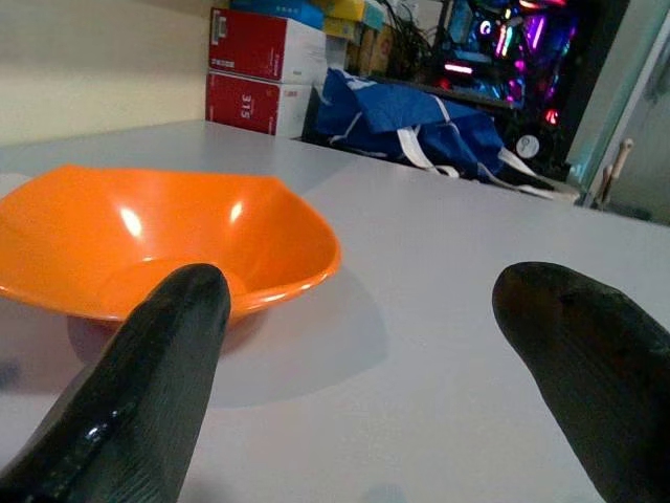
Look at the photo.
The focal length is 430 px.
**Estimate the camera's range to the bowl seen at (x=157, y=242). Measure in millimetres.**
286 millimetres

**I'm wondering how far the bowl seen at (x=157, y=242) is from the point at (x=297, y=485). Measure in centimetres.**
18.8 centimetres

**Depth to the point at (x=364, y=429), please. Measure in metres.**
0.197 metres

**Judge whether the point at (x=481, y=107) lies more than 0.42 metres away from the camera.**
yes

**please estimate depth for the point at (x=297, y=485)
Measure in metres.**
0.165 metres

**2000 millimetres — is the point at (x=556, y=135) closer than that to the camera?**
yes

